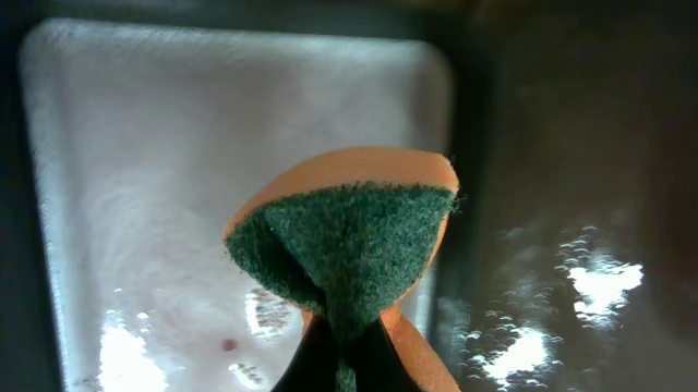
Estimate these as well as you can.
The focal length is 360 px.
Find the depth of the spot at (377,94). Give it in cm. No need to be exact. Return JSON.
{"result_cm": 15}
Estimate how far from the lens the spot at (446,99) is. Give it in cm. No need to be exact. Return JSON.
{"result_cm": 15}
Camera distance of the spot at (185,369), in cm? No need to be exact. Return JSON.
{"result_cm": 17}
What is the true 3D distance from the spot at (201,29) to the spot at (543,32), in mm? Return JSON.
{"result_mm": 148}
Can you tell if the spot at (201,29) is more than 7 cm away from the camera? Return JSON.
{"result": true}
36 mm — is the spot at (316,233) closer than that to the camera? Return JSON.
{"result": false}
